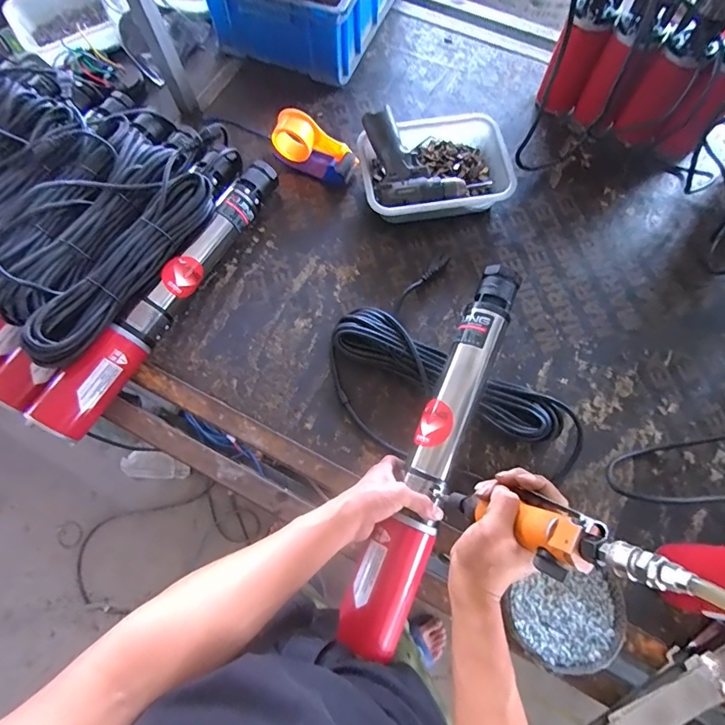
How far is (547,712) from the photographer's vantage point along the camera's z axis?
1.140 metres

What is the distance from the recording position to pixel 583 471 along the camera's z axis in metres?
0.635

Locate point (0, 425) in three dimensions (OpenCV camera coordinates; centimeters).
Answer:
(-112.1, 19.4, 136.3)

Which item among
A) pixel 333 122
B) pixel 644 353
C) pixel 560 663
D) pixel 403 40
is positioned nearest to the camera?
pixel 560 663

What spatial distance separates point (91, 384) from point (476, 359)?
52.5 centimetres

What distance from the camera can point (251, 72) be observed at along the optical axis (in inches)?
36.11

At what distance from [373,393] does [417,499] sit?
198 mm

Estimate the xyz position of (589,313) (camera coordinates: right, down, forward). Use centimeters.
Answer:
(36.6, -7.9, 71.1)

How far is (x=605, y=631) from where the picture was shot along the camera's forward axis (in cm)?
54.0

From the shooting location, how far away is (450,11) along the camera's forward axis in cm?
104.9

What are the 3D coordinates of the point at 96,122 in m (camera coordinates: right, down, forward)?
(-0.450, -0.405, 0.744)

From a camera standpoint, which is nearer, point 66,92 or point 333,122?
point 66,92

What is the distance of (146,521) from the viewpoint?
4.644 ft

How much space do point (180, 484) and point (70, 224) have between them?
983 millimetres

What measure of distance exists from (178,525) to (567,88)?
5.063 ft

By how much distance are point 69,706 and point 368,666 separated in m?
0.273

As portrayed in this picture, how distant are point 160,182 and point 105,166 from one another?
0.095 metres

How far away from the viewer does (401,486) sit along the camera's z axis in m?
0.513

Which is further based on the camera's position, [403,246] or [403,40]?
[403,40]

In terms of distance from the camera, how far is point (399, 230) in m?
0.761

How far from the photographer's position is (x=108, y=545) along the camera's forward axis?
1.400 meters

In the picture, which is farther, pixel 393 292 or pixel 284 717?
pixel 393 292

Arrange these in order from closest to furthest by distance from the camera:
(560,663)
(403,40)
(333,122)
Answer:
(560,663) < (333,122) < (403,40)
